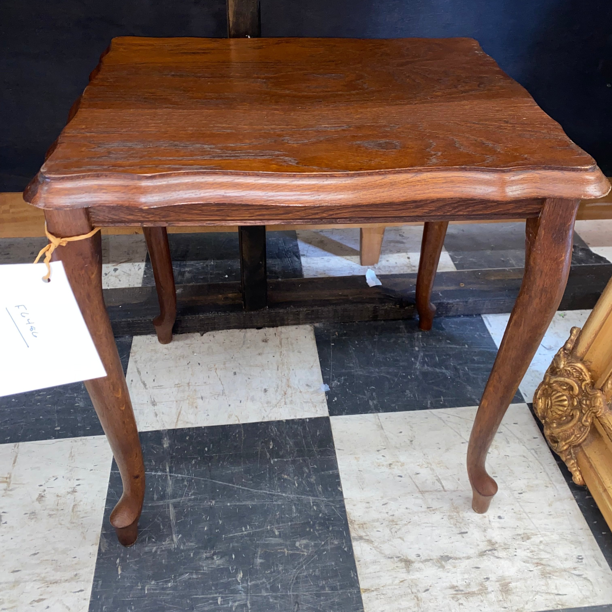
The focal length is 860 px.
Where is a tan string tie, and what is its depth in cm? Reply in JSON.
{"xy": [55, 245], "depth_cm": 83.8}
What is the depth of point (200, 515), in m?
1.121
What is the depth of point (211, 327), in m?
1.409
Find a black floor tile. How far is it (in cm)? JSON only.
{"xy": [404, 364], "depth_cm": 135.1}
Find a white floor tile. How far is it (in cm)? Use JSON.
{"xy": [226, 377], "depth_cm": 132.0}
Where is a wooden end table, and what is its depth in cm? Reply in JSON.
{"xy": [307, 174], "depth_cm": 83.7}
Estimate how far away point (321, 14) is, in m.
1.437
